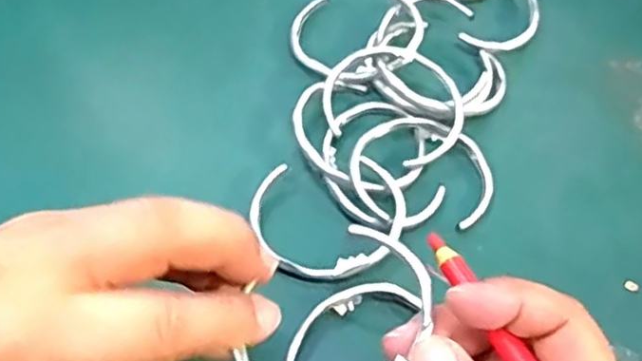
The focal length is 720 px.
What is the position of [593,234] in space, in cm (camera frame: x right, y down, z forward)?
(12.7, 2.5, 32.7)

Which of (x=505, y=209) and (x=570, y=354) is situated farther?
(x=505, y=209)

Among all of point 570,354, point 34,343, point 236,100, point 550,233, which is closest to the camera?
point 34,343

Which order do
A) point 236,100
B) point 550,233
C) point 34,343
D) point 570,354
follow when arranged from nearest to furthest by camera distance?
point 34,343 < point 570,354 < point 550,233 < point 236,100

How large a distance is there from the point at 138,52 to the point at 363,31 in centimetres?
11.8

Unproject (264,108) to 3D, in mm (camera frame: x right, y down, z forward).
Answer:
(-28, -36, 357)

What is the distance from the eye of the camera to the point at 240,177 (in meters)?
0.339

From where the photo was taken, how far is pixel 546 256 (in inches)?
12.65

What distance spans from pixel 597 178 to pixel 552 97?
0.163 ft

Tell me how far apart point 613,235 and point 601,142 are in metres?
0.051

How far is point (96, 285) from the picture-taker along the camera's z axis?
20.5 centimetres

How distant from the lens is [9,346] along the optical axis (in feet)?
0.634

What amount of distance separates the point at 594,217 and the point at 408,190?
0.090 meters

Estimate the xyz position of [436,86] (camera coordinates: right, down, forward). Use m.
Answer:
(0.059, -0.048, 0.363)

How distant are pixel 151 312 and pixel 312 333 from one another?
4.51 inches

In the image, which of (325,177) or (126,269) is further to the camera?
(325,177)

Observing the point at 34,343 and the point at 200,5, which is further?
the point at 200,5

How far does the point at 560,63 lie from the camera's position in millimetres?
372

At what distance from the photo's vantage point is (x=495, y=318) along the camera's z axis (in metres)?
0.231

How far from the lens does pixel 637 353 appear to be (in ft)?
0.982

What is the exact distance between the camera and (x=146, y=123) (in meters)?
0.356

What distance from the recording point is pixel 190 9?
15.45 inches

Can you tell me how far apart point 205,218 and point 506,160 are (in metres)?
0.182
